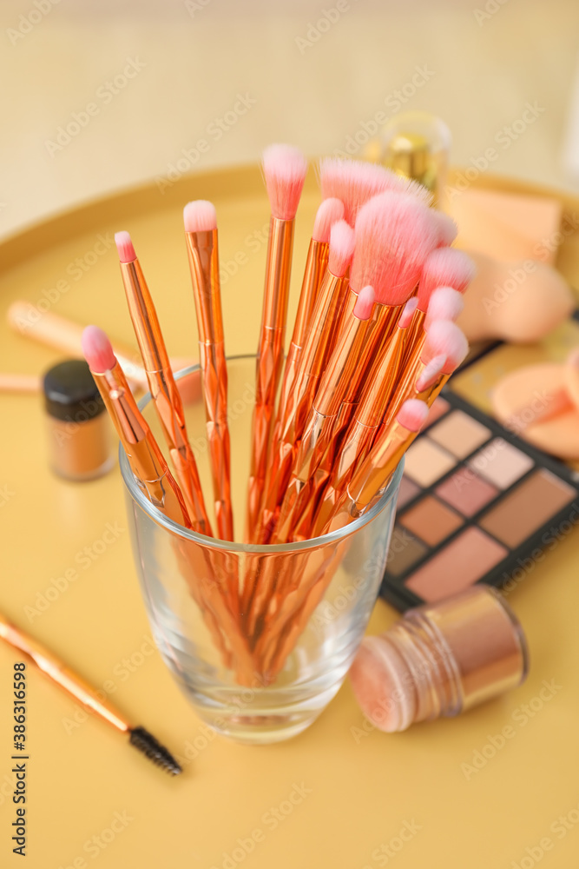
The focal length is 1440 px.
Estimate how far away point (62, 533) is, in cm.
52.4
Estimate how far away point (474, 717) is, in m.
0.473
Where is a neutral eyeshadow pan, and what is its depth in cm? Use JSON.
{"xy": [457, 566], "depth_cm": 52.2}
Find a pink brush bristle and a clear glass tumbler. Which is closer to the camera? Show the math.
Pink brush bristle: pixel (392, 246), depth ~ 35.3 cm
Clear glass tumbler: pixel (255, 593), depth ~ 39.6 cm
Depths: 35.3 < 39.6
Closer to the camera: pink brush bristle
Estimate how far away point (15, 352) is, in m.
0.598
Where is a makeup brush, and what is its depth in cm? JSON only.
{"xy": [273, 308], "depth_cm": 39.9}
